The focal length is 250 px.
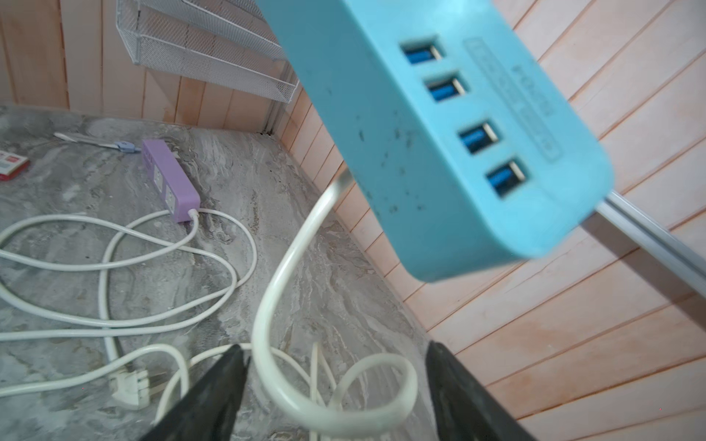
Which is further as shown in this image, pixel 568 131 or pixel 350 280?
pixel 350 280

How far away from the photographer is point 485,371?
0.508m

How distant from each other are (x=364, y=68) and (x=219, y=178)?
539 millimetres

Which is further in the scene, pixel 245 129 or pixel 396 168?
pixel 245 129

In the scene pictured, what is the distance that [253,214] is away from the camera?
0.510 m

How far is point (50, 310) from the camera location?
0.856ft

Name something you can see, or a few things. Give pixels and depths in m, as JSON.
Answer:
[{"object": "purple power strip", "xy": [170, 179], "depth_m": 0.393}]

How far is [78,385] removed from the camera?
0.242m

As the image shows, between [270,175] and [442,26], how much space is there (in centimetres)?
60.1

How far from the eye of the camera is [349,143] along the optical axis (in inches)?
2.80

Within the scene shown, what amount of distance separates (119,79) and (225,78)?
228mm

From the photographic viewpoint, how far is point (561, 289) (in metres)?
0.424

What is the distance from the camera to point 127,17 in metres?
0.401

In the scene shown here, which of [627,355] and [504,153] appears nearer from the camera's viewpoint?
[504,153]

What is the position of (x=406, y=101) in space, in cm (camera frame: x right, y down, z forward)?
(1.5, -2.4, 5.4)

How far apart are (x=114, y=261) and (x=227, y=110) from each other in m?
0.529

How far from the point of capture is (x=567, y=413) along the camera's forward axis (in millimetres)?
432

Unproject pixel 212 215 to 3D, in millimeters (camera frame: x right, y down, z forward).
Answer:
(-235, -4, 460)
